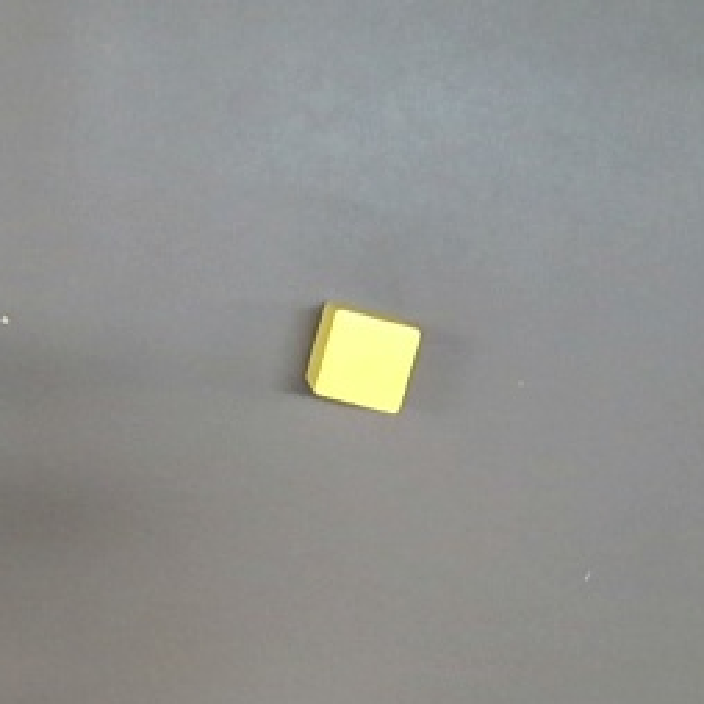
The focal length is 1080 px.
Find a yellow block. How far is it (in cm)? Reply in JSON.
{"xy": [361, 356], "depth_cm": 59.3}
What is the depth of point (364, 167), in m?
0.625
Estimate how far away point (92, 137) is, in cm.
62.3
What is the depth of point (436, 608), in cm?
66.3
